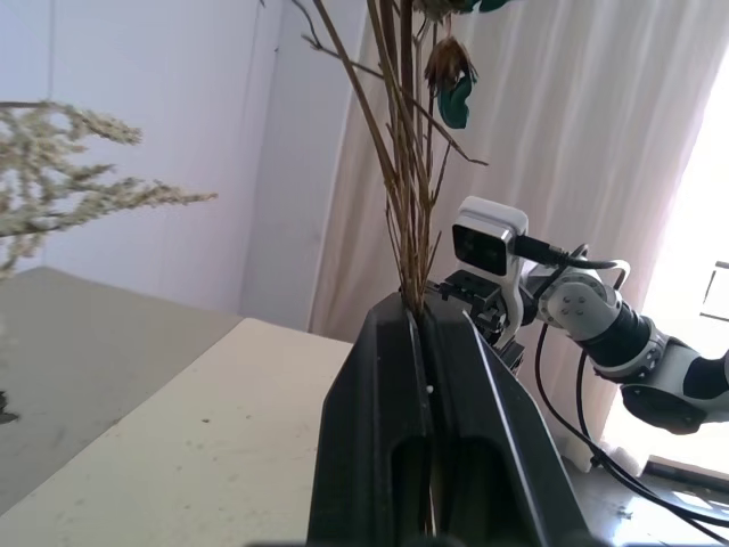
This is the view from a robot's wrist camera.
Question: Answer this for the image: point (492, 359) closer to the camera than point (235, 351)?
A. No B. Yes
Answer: B

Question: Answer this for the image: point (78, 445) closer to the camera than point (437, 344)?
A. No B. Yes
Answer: A

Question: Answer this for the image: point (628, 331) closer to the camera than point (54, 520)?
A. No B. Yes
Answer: A

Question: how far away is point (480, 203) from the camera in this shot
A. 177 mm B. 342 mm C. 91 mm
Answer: B

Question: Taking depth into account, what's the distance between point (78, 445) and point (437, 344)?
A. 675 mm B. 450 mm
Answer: B

